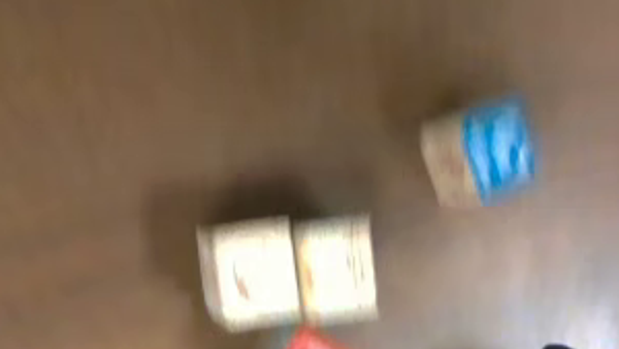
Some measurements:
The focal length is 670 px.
the surface at (353, 124) depth estimate:
0.298 meters.
Distance (the surface at (172, 288), the surface at (531, 294)):
0.165 meters.
far object the surface at (75, 54) vs the surface at (518, 46):
The surface at (518, 46).
farther item, the surface at (5, 46) vs the surface at (531, 294):
The surface at (531, 294).
